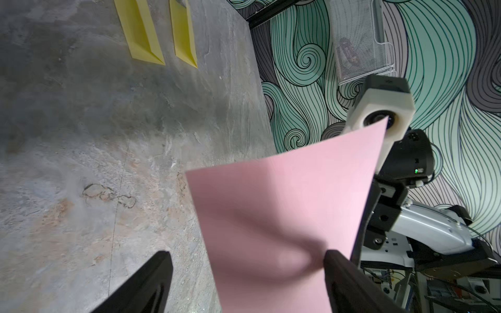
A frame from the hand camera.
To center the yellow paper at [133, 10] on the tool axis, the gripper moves 17.5 cm left and 15.8 cm up.
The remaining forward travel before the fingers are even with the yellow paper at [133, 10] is 27.4 cm.
